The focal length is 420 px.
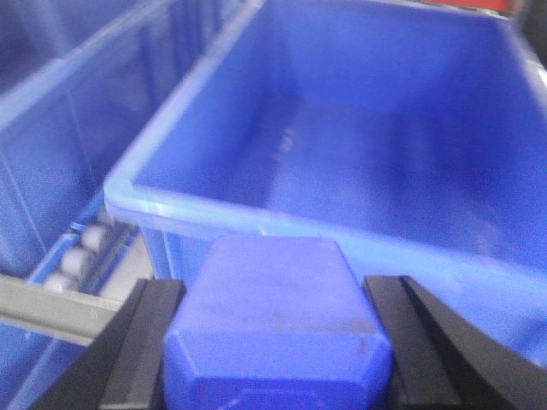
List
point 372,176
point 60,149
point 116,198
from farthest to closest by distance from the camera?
point 372,176 > point 60,149 > point 116,198

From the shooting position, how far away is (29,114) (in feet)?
1.230

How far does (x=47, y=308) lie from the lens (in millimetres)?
413

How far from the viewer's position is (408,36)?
0.607 meters

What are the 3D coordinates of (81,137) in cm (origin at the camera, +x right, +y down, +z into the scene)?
(-21.1, -5.9, 46.3)

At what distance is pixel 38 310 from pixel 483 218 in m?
0.471

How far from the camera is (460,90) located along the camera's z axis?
0.620m

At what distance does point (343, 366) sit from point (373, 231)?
41.5 cm

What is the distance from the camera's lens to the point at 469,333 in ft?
0.264

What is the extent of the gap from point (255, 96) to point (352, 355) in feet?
1.820

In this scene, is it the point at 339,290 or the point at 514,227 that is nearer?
the point at 339,290

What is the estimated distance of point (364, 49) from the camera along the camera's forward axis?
2.072ft

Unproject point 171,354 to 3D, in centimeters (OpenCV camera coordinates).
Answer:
(-1.8, 2.8, 7.2)

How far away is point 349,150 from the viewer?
0.603 metres

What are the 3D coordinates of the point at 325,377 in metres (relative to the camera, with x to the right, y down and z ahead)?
(0.008, 0.031, 0.069)

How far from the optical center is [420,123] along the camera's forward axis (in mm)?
657

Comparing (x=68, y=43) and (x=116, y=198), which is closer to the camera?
(x=116, y=198)

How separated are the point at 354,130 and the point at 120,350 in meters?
0.592

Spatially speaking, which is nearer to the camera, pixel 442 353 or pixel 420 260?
pixel 442 353

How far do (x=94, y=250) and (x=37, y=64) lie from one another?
429 millimetres

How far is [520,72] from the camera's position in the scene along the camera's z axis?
474 millimetres

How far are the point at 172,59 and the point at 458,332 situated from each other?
650 mm

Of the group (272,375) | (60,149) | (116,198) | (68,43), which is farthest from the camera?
(68,43)
